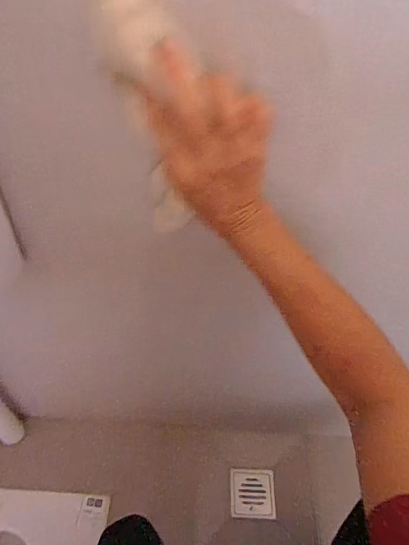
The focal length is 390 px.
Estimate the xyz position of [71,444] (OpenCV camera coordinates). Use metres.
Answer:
(-0.284, 0.368, 0.830)

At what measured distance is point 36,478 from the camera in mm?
818

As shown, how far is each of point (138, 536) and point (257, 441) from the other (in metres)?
0.34

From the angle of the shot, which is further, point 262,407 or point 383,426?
point 262,407

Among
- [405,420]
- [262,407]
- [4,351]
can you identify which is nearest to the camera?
[405,420]

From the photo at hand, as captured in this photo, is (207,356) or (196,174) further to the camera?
(207,356)

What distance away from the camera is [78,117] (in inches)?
29.37

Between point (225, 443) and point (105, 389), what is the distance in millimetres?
298

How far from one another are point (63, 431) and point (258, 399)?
43.9 cm

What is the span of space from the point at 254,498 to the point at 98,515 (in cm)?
32.9

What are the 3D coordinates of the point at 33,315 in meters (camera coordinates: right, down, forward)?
(-0.358, 0.090, 0.812)

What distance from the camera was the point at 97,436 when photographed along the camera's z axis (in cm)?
83.9

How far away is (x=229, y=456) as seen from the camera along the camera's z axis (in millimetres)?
876

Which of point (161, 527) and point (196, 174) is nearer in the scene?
point (196, 174)

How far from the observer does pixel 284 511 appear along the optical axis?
0.82 m

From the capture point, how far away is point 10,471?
818mm

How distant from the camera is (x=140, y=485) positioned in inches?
32.62

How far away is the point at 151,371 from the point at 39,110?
58.8cm

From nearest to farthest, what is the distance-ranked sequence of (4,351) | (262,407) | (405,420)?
1. (405,420)
2. (4,351)
3. (262,407)

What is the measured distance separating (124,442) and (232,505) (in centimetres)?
26.9

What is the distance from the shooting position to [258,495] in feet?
2.77

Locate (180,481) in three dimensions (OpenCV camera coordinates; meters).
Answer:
(-0.053, 0.456, 0.848)

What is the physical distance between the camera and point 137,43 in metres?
0.26
